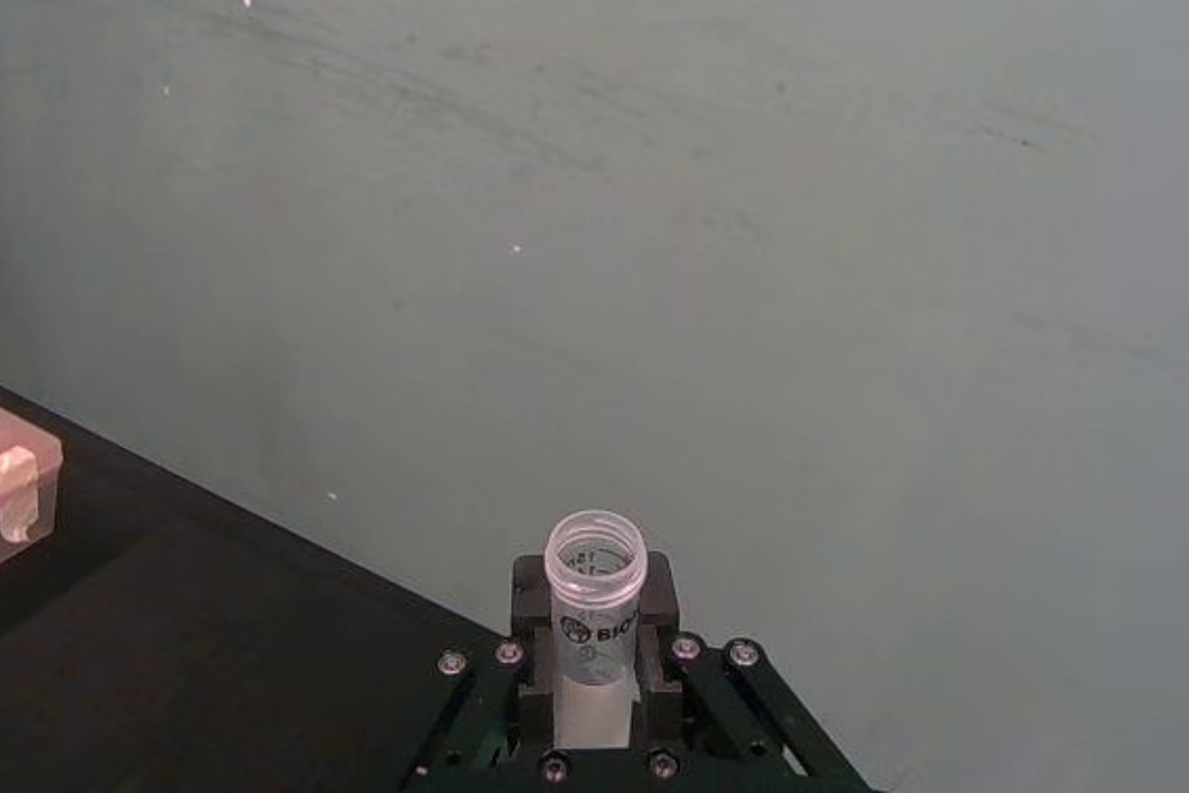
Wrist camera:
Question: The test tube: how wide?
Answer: About 1.5 cm

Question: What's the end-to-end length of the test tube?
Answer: About 3.1 cm

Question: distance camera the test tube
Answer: About 15.0 cm

